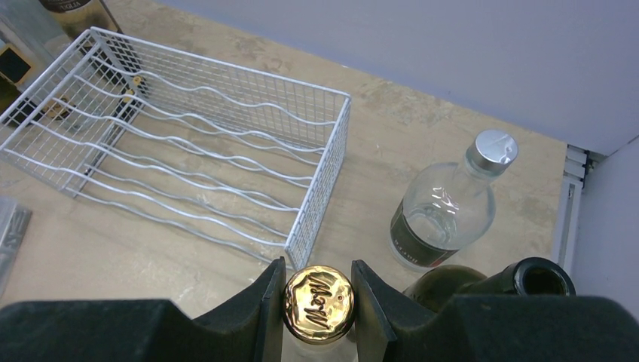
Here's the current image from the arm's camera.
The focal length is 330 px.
Pixel (389, 245) is how far from the camera in centimeters? Roughly is fine. Digits only.
=> 46
Depth to pixel (90, 227), please. Use centimeters. Roughly is fine. Digits only.
=> 47
camera to pixel (615, 225) distance pls
Use centimeters. Roughly is fine. Digits only.
=> 45
How far back is pixel (128, 115) relative to pixel (432, 184), as seen by the camera in centimeters? Roughly is fine. Digits only.
=> 21
Tell me how far into the scene pixel (578, 58) sits, measured from the camera. Use centimeters. Roughly is fine. Digits only.
=> 44
Taking 20 cm as the threshold, is pixel (193, 246) beyond it from the camera?
=> yes
